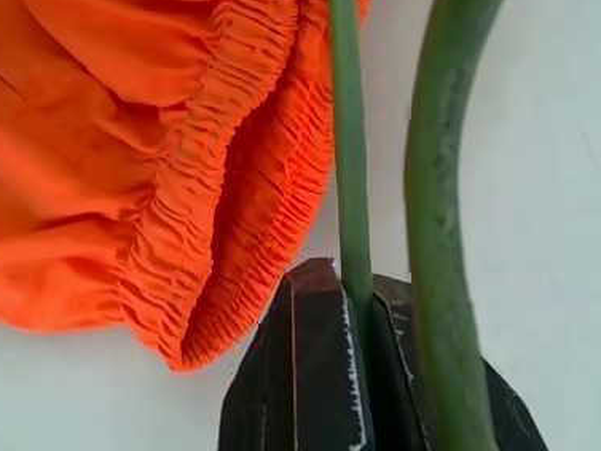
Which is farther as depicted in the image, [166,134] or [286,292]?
[166,134]

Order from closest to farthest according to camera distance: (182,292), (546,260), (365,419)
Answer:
(365,419)
(182,292)
(546,260)

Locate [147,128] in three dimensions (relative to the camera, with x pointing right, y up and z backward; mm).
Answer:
(-38, 24, -157)

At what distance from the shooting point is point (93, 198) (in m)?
0.15

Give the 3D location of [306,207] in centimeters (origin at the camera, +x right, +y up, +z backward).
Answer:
(0.2, 0.4, -14.5)

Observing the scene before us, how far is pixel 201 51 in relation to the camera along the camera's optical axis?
149mm

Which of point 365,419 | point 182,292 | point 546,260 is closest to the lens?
point 365,419

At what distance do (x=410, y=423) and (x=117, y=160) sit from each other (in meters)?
0.12

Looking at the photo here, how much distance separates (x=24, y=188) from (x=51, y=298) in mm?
28

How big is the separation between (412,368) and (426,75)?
0.03 meters

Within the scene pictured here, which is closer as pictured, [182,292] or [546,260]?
[182,292]

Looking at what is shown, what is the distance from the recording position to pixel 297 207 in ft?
0.47

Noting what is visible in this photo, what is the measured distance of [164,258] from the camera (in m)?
0.14

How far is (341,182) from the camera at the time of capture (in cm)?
8.6

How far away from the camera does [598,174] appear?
21.8 cm

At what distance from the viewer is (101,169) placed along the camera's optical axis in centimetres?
15.4

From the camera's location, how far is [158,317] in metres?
0.14

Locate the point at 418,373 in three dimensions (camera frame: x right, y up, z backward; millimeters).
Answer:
(12, -15, -64)

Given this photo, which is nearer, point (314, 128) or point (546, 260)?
point (314, 128)

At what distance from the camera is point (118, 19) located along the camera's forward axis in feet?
0.51

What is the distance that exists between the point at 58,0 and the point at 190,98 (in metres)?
0.05

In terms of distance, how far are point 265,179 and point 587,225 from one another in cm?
12.6

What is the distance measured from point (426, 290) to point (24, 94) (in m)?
0.14
